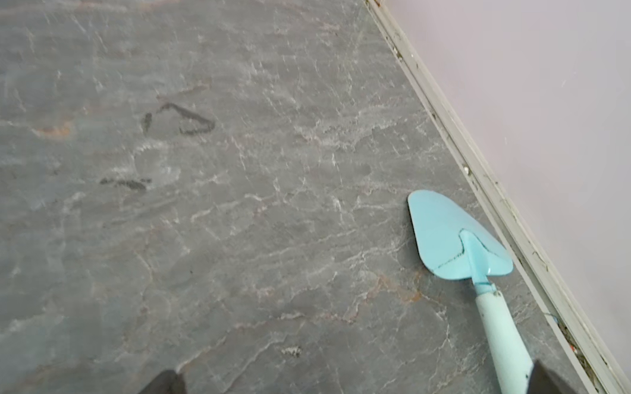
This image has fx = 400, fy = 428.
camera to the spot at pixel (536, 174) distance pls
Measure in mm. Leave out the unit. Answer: 372
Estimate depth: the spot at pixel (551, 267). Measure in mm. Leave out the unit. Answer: 366
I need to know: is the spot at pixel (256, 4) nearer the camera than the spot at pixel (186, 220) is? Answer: no
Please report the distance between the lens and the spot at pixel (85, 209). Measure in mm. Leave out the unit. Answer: 254
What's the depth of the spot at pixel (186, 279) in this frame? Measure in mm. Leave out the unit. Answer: 242
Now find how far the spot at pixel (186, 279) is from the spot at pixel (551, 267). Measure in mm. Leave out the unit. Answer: 323
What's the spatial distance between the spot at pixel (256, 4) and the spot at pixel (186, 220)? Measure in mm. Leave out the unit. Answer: 275
